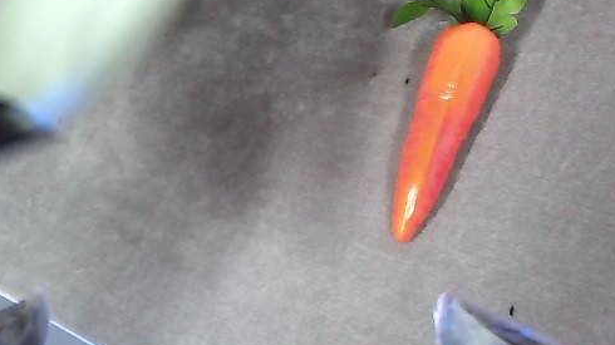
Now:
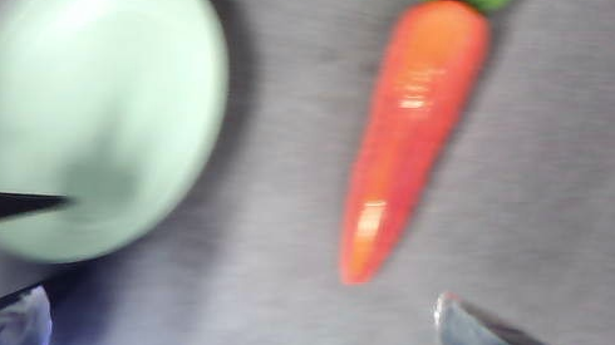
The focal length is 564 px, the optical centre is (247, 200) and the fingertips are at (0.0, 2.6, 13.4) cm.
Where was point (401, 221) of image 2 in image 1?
[439, 191]
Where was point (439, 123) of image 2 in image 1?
[467, 114]
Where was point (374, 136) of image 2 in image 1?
[415, 124]
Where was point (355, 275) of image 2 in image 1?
[405, 234]
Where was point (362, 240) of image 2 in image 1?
[409, 205]
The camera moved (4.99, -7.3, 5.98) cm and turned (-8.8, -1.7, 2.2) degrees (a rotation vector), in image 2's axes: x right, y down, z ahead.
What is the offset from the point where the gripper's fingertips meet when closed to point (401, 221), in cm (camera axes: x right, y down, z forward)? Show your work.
In image 1: (439, 191)
Lens distortion: small
Without the rotation = (439, 191) rotated by (8.8, 1.7, -2.2) degrees = (459, 95)
Disparity in y = 95 - 221 = -126 px
Pixels from centre = 95 - 200 = -105 px
Depth = (focal length * move down - pixels from centre * move ahead) / disparity = (564 * (-7.3) - (-105) * 5.98) / (-126) = (-4117.2 - (-627.9)) / (-126) = -3489.3 / (-126) = 27.7 cm
Right of the camera = (x - centre x) * depth / focal length = (401 - 247) * 27.7 / 564 = 7.6 cm
Down from the camera = (y - centre y) * depth / focal length = (221 - 200) * 27.7 / 564 = 1.0 cm
From the fingertips = (right, down, depth) - fingertips = (7.6, 1.0, 27.7) - (0.0, 2.6, 13.4) = (7.6, -1.6, 14.3) cm
Would the fingertips close on that exact spot? no
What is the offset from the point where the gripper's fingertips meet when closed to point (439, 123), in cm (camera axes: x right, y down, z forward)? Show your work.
In image 1: (467, 114)
Lens distortion: small
Without the rotation = (467, 114) rotated by (8.8, 1.7, -2.2) degrees = (490, 12)
Disparity in y = 12 - 123 = -111 px
Pixels from centre = 12 - 200 = -188 px
Depth = (focal length * move down - pixels from centre * move ahead) / disparity = (564 * (-7.3) - (-188) * 5.98) / (-111) = (-4117.2 - (-1124.24)) / (-111) = -2992.96 / (-111) = 27.0 cm
Right of the camera = (x - centre x) * depth / focal length = (439 - 247) * 27.0 / 564 = 9.2 cm
Down from the camera = (y - centre y) * depth / focal length = (123 - 200) * 27.0 / 564 = -3.7 cm
From the fingertips = (right, down, depth) - fingertips = (9.2, -3.7, 27.0) - (0.0, 2.6, 13.4) = (9.2, -6.3, 13.6) cm
Would the fingertips close on that exact spot? no
